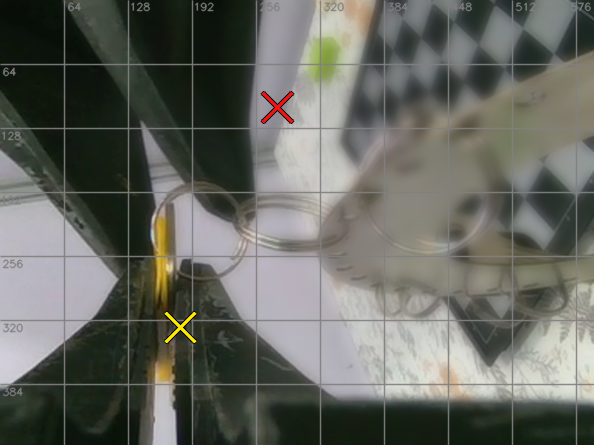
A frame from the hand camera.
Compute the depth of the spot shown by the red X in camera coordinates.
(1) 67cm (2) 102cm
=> 2
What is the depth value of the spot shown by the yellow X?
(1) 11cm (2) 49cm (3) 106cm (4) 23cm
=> 1
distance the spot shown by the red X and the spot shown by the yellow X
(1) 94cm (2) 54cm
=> 1
